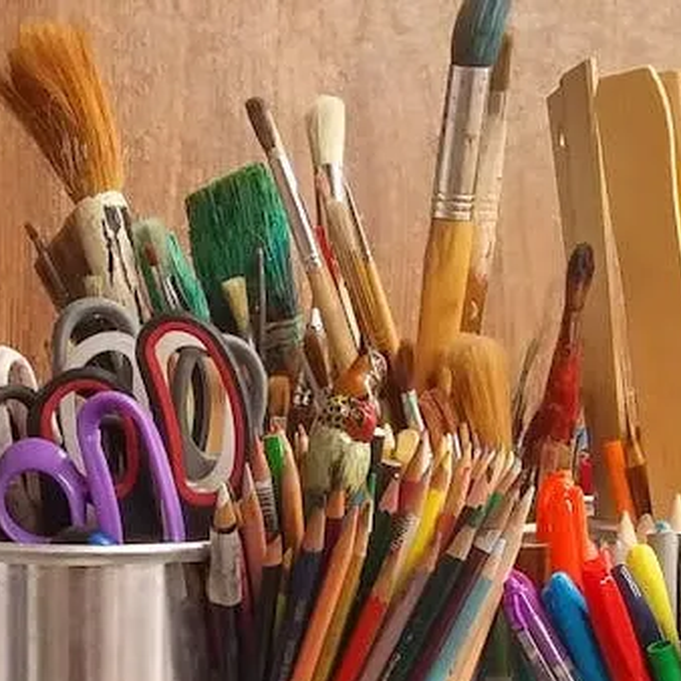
distance from camera to the paintbrush at pixel x=486, y=192? Roughly is fine. 939 millimeters
If I'm looking through this camera, how far away is point x=385, y=583? Roughly is fine. 809 millimeters
Give an estimate of the distance between point x=123, y=547 and the paintbrush at pixel x=486, y=192. Roughly is fine. 244 millimeters
Nearer to camera: point x=79, y=1, or point x=123, y=547? point x=123, y=547
What's the distance from my viewpoint to point x=434, y=659? Roughly is fine. 813 millimeters
Estimate how far point x=434, y=659 lies from point x=385, y=583 in the physical scene. Roughly is fine. 33 millimeters
